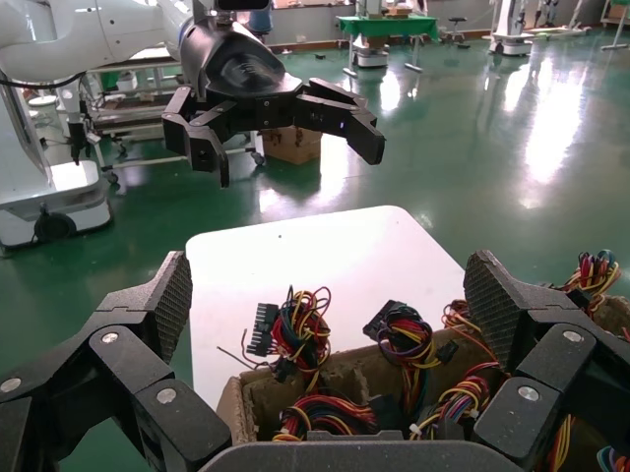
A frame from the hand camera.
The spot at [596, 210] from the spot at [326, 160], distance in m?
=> 1.64 m
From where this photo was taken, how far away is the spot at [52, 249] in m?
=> 2.07 m
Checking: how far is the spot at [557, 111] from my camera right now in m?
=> 3.88 m
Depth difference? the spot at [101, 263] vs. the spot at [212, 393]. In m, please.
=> 1.33 m
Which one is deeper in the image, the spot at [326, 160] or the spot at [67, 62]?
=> The spot at [326, 160]
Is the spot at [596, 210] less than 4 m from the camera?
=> Yes
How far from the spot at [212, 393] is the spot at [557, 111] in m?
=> 4.18 m
